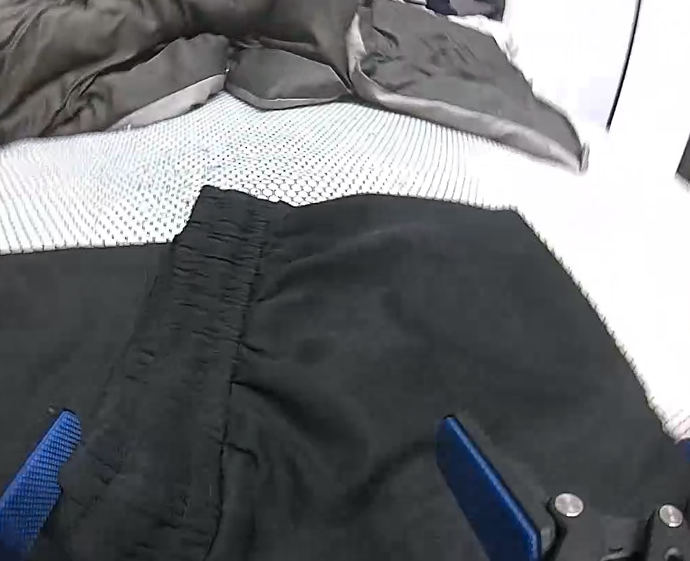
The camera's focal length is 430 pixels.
1. Is the black pants located at column 339, row 381 farther from the camera than the spot at column 376, row 269, or is it the other way around?
a) the spot at column 376, row 269
b) the black pants located at column 339, row 381
a
2. Given 0.07 m, is the spot at column 183, row 390 nearer the camera than that?
a) Yes
b) No
b
3. Camera distance of the ribbed waistband located at column 201, row 339?
a) 0.447 m
b) 0.173 m
c) 0.108 m
d) 0.278 m
b
4. Which has the lower depth value, the spot at column 310, row 367 or the rumpled grey duvet located at column 102, row 22?
a) the rumpled grey duvet located at column 102, row 22
b) the spot at column 310, row 367
b
